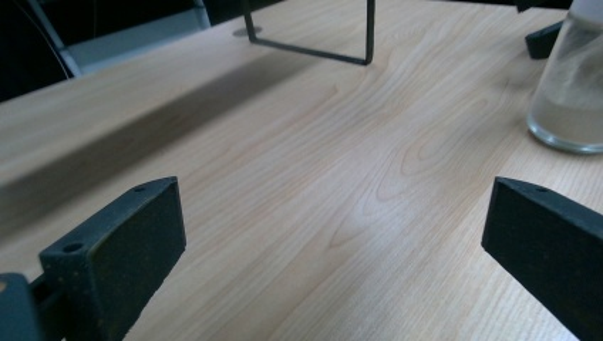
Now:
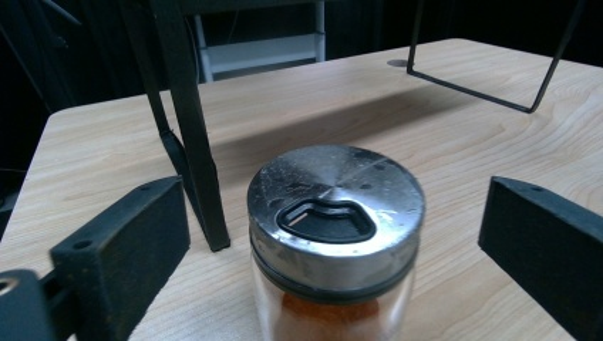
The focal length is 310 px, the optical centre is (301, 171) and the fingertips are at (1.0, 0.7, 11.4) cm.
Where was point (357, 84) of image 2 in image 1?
[191, 68]
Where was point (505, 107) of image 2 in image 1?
[344, 63]
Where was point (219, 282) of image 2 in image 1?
out of view
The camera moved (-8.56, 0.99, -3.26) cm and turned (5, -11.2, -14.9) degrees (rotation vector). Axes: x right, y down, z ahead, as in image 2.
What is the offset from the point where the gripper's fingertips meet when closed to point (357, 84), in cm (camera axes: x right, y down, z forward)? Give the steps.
Same point in image 1: (191, 68)
Lens distortion: small
Without the rotation = (191, 68) rotated by (-5, 11.2, 14.9) degrees = (281, 85)
Parallax in x = 281 − 357 = -76 px
Pixels from centre = 281 − 301 = -20 px
Depth = (focal length × move right − pixels from centre × move ahead) ÷ parallax = (310 × (-8.56) − (-20) × (-3.26)) ÷ (-76) = (-2653.6 − 65.2) ÷ (-76) = -2718.8 ÷ (-76) = 35.8 cm
Right of the camera = (x − centre x) × depth ÷ focal length = (357 − 301) × 35.8 ÷ 310 = 6.5 cm
Down from the camera = (y − centre y) × depth ÷ focal length = (84 − 171) × 35.8 ÷ 310 = -10.0 cm
Offset = (right, down, depth) − fingertips = (6.5, -10.0, 35.8) − (1.0, 0.7, 11.4) = (5.5, -10.7, 24.4) cm
Between the fingers? no
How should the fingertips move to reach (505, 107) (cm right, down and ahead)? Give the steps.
Same point in image 1: (344, 63)
Lens distortion: small
Without the rotation = (344, 63) rotated by (-5, 11.2, 14.9) degrees = (430, 110)
Parallax in x = 430 − 505 = -75 px
Pixels from centre = 430 − 301 = 129 px
Depth = (focal length × move right − pixels from centre × move ahead) ÷ parallax = (310 × (-8.56) − 129 × (-3.26)) ÷ (-75) = (-2653.6 − (-420.54)) ÷ (-75) = -2233.06 ÷ (-75) = 29.8 cm
Right of the camera ≈ 19.8 cm
Down from the camera ≈ -6.2 cm
Offset = (right, down, depth) − fingertips = (19.8, -6.2, 29.8) − (1.0, 0.7, 11.4) = (18.8, -6.9, 18.4) cm
Between the fingers? no
